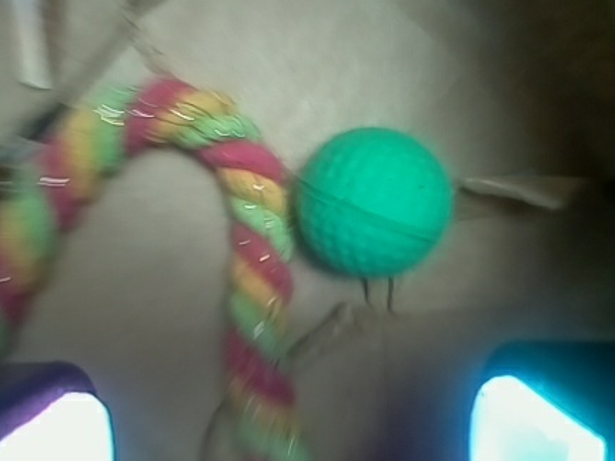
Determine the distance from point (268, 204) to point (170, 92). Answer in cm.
I get 4.2 cm.
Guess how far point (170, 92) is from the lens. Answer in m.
It's about 0.129 m away.
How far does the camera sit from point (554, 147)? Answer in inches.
Approximately 6.2 in.
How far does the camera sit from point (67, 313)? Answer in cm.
Maybe 13.2 cm.
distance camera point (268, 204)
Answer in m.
Maybe 0.136 m.
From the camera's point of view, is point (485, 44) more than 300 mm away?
No.
